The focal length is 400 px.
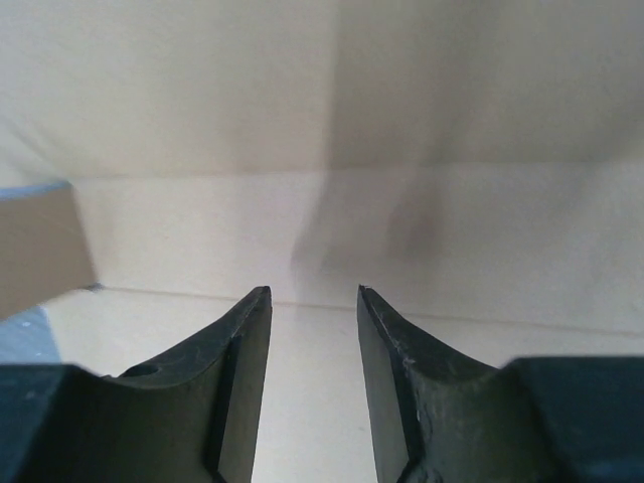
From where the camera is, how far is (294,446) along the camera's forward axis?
0.22 metres

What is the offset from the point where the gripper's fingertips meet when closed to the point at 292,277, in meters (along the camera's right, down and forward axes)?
(-0.009, -0.004, 0.032)

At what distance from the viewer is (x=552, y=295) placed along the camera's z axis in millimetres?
146

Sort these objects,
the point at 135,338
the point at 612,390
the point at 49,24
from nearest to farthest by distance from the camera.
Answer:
the point at 612,390, the point at 49,24, the point at 135,338

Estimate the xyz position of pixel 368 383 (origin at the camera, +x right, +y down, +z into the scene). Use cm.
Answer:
(1.5, 4.1, 11.7)

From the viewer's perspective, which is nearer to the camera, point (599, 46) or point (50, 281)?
point (599, 46)

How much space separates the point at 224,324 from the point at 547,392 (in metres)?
0.08

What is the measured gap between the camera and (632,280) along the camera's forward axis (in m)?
0.14

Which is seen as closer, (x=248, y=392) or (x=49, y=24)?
(x=248, y=392)

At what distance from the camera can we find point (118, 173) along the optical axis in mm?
195

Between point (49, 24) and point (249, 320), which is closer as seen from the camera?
point (249, 320)

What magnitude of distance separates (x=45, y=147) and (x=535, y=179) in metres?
0.23

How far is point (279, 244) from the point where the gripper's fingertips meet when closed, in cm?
3.7

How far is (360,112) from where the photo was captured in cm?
14.7

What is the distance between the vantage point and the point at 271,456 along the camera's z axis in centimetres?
22.6

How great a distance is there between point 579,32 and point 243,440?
15.0 centimetres

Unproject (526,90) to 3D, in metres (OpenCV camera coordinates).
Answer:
(0.069, -0.051, 0.128)

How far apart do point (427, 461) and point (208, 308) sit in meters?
0.16

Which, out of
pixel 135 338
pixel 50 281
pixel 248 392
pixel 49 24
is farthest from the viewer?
pixel 135 338

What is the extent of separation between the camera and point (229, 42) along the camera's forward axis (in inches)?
6.11

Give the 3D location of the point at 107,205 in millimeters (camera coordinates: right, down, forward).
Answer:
(-109, -21, 205)

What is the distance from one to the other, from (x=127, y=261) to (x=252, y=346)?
136 millimetres

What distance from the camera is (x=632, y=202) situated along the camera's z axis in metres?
0.13

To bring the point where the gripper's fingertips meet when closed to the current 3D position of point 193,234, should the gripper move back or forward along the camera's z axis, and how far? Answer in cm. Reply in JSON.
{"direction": "forward", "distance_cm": 4.3}

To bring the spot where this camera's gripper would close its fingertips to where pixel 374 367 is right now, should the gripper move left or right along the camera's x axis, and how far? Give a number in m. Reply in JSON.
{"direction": "right", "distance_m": 0.017}

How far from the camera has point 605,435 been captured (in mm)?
31
